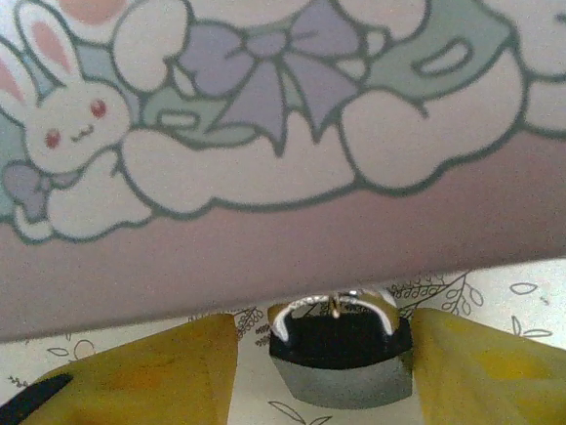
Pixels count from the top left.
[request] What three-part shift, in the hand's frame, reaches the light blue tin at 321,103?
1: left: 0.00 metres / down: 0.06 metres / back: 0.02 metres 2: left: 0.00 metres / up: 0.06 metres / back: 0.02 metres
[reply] 2
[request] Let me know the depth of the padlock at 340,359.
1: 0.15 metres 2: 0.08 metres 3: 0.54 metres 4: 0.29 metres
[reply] 2
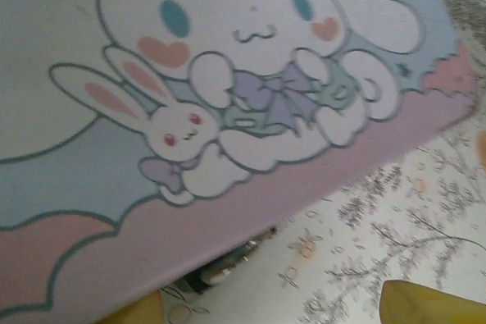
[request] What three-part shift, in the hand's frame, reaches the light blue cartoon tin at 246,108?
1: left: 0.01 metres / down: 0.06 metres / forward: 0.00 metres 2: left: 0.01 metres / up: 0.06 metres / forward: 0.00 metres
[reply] 2
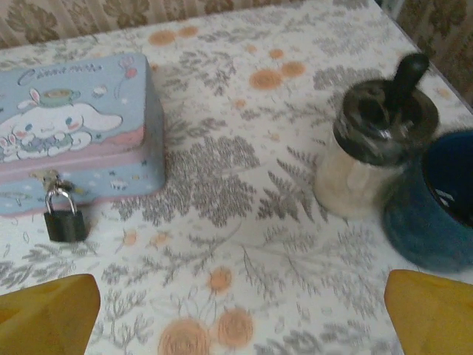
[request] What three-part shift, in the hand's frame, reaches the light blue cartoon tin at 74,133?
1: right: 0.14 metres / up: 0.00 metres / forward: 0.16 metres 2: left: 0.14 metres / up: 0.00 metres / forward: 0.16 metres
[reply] 2
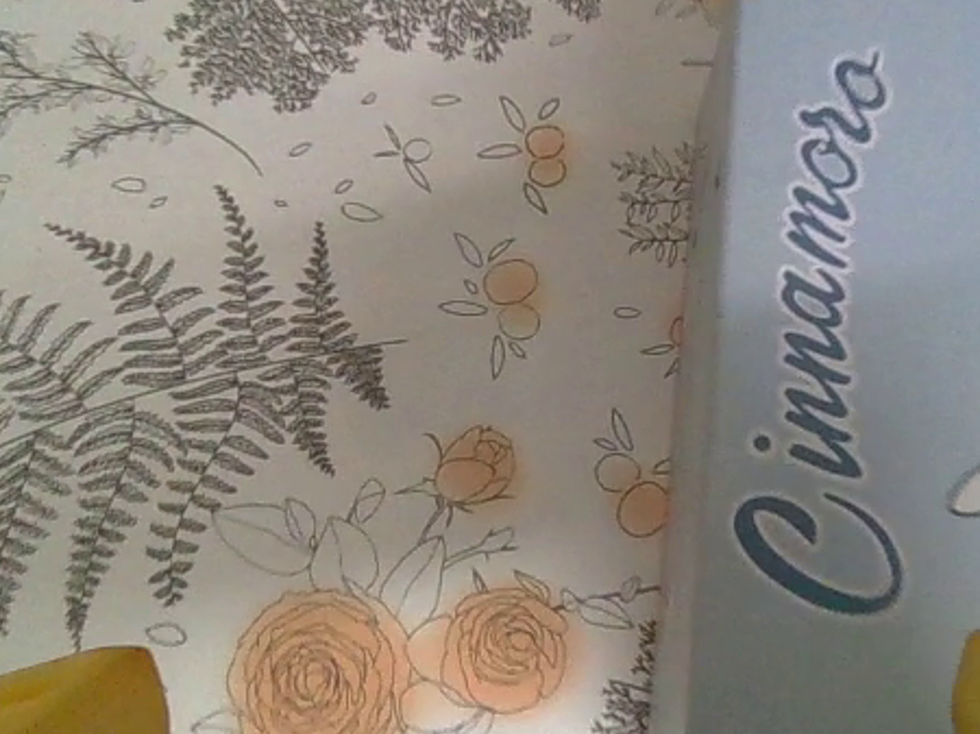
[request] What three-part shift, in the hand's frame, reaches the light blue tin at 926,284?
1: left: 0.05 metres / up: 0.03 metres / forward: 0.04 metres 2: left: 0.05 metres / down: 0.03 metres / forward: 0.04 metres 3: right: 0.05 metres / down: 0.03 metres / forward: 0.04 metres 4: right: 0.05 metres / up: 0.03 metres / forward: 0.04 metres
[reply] 4
